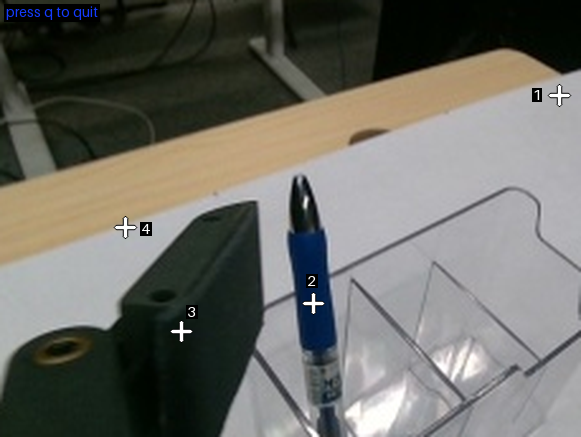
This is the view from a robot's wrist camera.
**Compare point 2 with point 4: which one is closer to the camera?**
point 2

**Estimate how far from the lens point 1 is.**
46.7 centimeters

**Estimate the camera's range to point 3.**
7.7 centimeters

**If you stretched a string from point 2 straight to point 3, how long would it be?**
9.3 centimeters

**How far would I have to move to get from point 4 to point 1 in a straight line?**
37.7 centimeters

